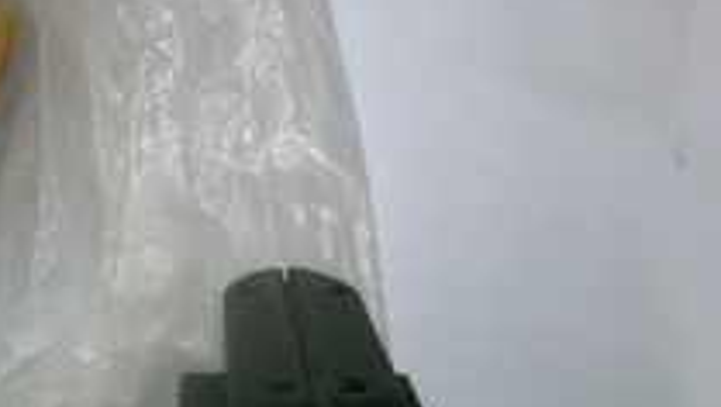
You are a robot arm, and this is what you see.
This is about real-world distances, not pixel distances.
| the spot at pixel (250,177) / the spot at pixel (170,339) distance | 0.028 metres |
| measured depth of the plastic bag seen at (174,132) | 0.123 metres |
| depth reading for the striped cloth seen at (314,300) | no striped cloth in view |
